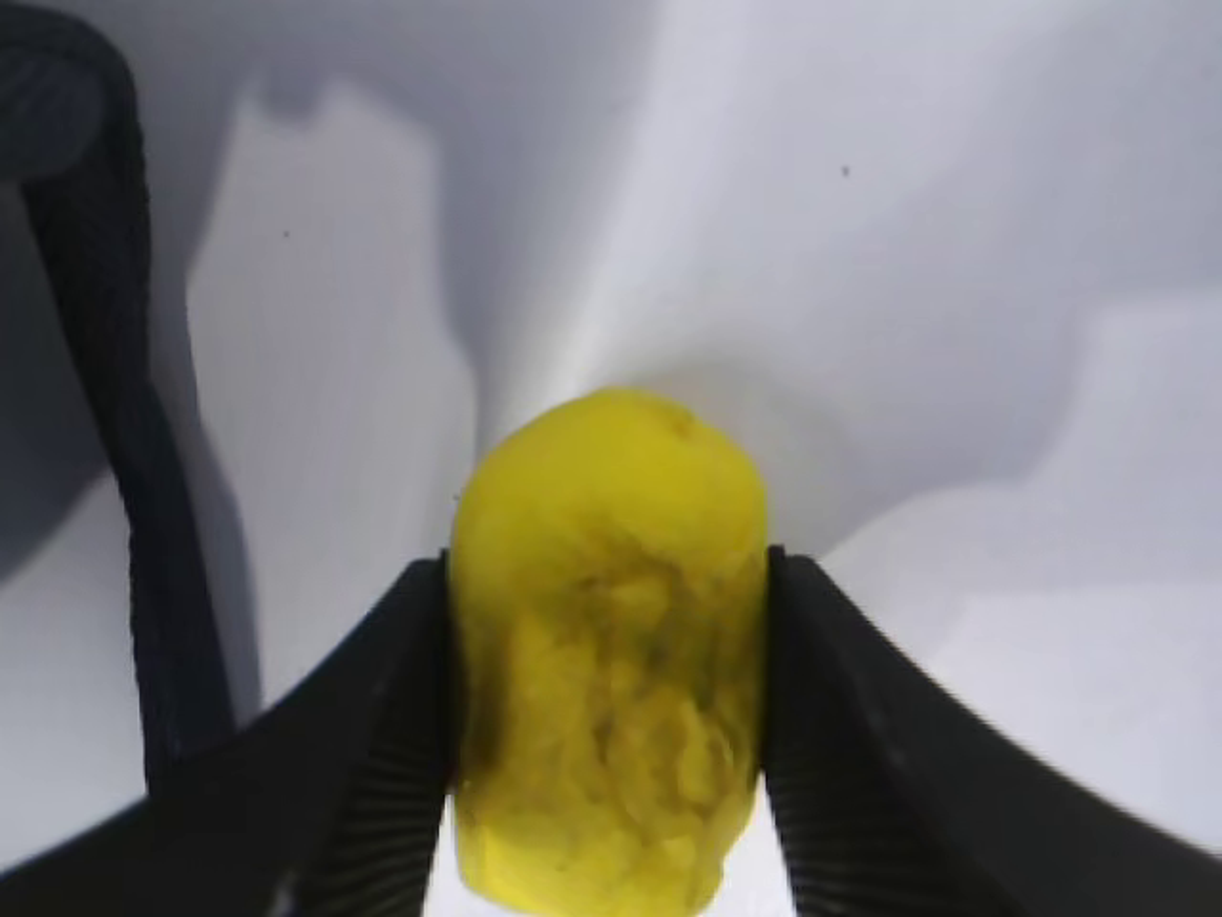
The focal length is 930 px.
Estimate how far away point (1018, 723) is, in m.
0.138
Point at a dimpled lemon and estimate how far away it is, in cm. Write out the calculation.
Pixel: (608, 549)
Edges: (459, 653), (762, 653)
Size in pixels = 762 − 459 = 303 px
Actual size ≈ 3.6 cm
Distance = focal length × actual size / size in pixels = 930 × 3.6 / 303 = 11.0 cm
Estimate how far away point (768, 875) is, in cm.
15.1
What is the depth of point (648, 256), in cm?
13.8
